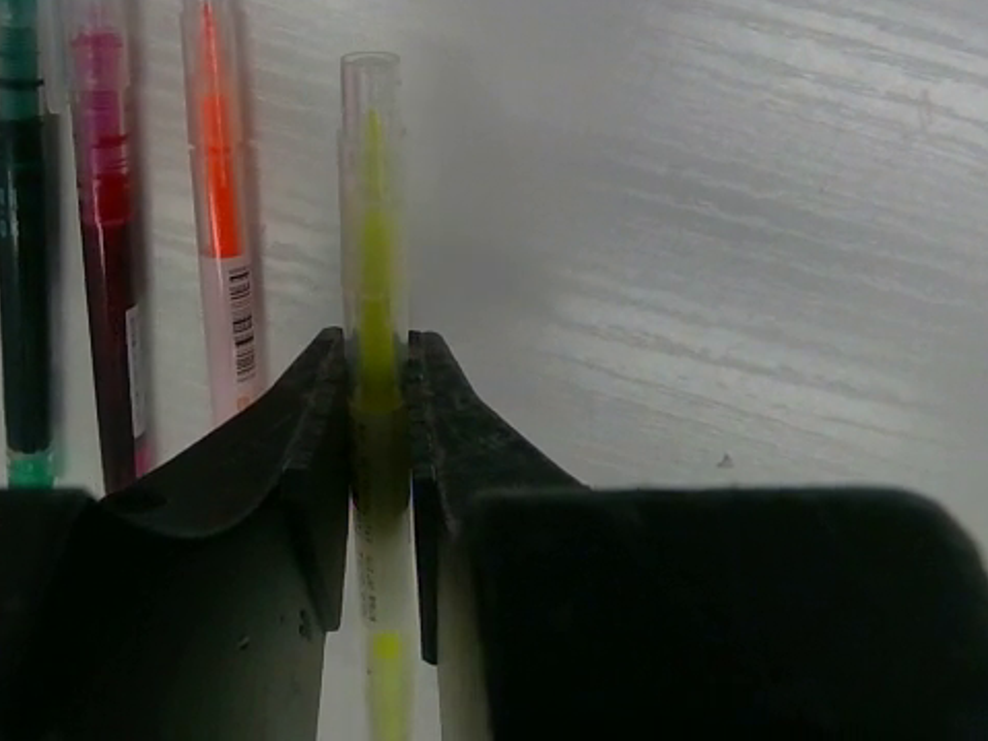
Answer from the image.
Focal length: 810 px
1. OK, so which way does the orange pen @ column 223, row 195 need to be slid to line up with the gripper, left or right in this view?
Right
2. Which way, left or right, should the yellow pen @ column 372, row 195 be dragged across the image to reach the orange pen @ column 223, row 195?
Left
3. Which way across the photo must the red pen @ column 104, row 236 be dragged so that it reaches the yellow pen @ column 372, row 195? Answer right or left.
Right
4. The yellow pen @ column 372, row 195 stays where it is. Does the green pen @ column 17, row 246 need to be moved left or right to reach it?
Right
